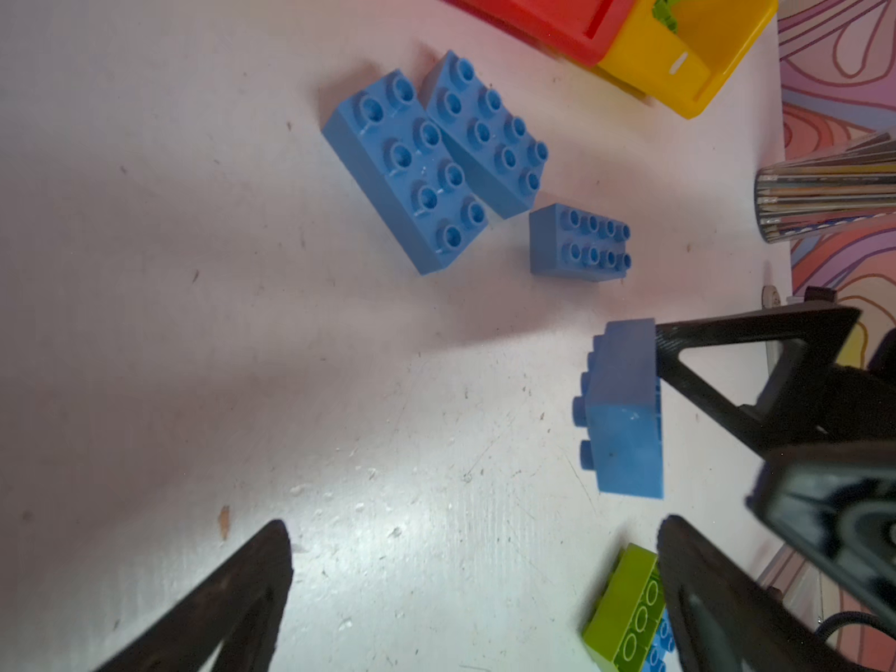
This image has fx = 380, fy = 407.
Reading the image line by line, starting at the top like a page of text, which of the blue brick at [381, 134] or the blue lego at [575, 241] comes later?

the blue lego

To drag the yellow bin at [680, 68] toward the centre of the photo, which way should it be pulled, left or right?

left

